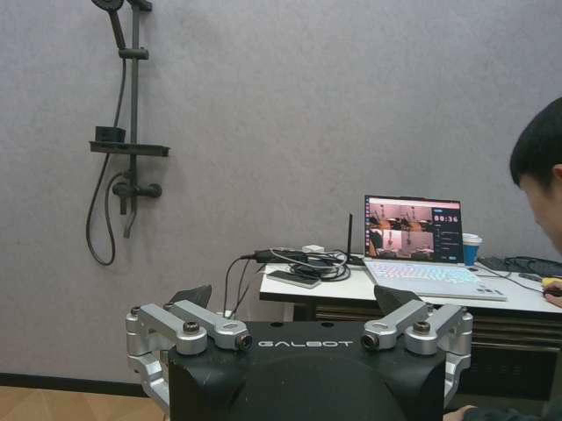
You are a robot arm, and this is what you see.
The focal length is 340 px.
**How far away from the viewer does the desk at (299, 294) sit in metres?**
0.93 m.

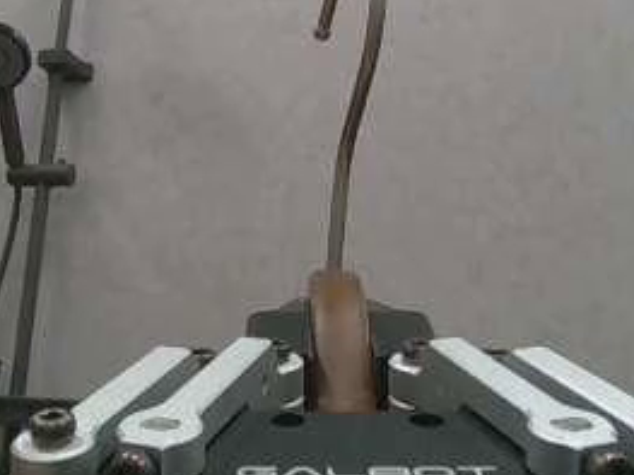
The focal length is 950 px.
**How far away from the viewer does pixel (235, 271) sit in metres?**
1.48 m.

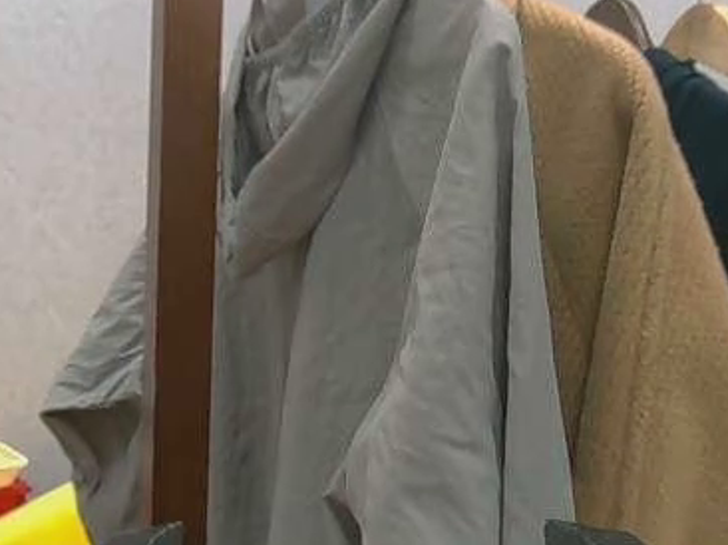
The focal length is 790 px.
**How far away from the viewer does pixel (448, 345) sit in metres?**
0.30 m.

